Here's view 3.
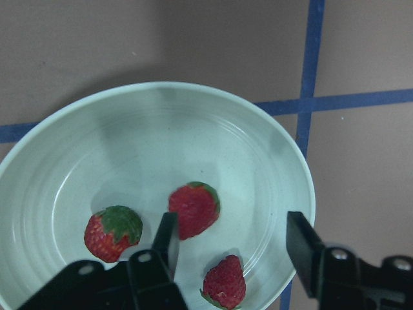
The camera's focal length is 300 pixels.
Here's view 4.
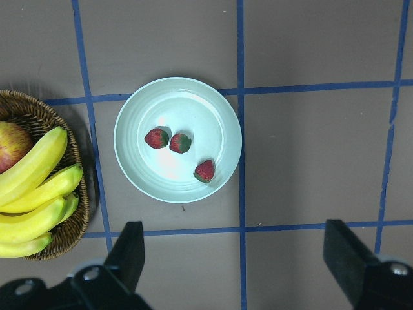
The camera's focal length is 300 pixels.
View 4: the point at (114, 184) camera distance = 50.9 centimeters
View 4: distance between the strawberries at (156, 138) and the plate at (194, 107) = 7.5 centimeters
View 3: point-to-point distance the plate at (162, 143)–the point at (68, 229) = 7.8 centimeters
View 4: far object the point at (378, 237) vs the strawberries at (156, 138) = the point at (378, 237)
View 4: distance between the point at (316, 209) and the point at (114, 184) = 34.6 centimeters
